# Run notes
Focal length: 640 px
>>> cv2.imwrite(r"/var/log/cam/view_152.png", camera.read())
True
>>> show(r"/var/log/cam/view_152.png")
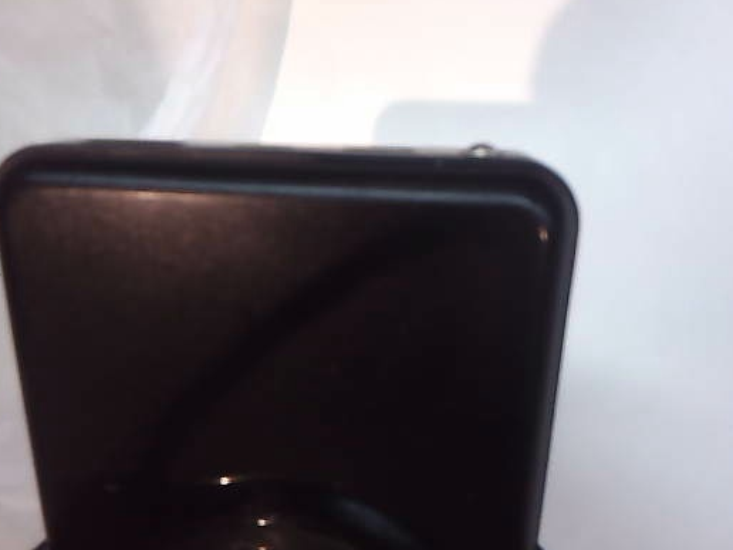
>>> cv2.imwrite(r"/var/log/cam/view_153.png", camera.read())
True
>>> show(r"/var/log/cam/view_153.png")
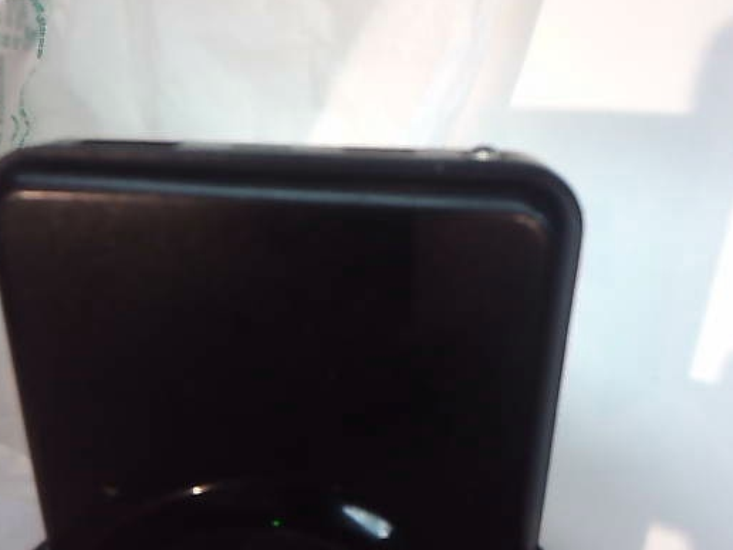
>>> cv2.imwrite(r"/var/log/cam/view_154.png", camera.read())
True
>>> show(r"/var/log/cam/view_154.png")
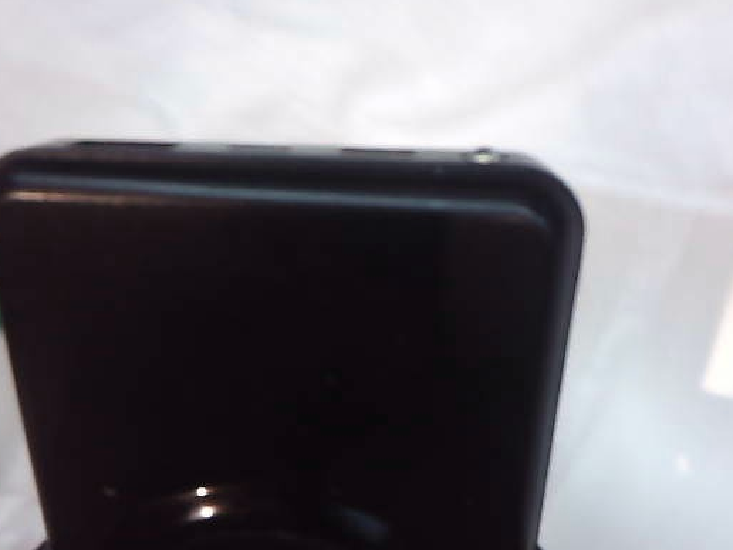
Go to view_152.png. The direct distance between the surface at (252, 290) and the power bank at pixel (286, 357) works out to 0.9 cm.
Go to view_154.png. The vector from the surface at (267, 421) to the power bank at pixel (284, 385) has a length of 0.5 cm.
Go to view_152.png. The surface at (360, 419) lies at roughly 7.7 cm from the camera.
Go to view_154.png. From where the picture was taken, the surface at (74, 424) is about 8.2 cm away.
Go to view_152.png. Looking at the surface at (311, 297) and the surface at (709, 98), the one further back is the surface at (709, 98).
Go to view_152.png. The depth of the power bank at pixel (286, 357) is 7.6 cm.
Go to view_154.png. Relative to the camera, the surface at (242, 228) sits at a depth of 7.3 cm.
